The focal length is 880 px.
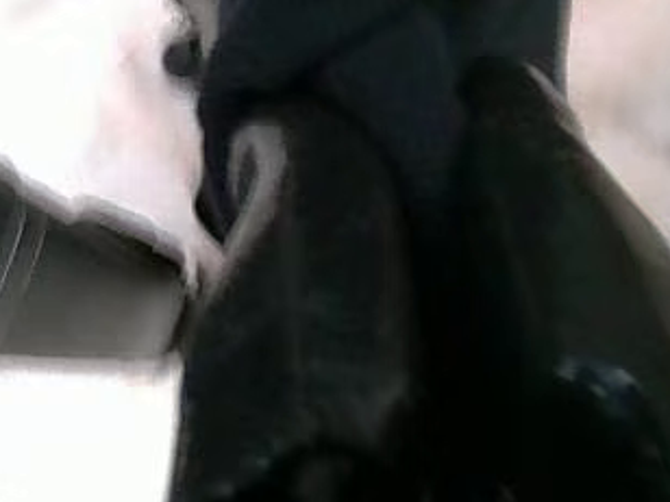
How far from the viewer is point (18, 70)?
0.895m

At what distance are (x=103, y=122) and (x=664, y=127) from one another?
1.886ft

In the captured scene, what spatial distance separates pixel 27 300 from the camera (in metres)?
0.341

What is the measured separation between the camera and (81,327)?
0.388 meters

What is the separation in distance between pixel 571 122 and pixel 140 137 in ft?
2.770

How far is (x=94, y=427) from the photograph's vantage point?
2.764ft

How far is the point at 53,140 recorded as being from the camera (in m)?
0.886

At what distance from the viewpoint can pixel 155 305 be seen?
45.2cm

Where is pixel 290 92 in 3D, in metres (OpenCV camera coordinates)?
(-0.004, -0.015, 0.079)

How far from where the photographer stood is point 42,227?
1.114ft

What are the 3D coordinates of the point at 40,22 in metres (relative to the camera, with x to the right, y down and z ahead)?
(-0.313, -0.242, 0.902)

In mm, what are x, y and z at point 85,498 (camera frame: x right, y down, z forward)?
(-230, 227, 834)

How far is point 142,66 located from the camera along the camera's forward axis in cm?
89.5

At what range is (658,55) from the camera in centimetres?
90.5
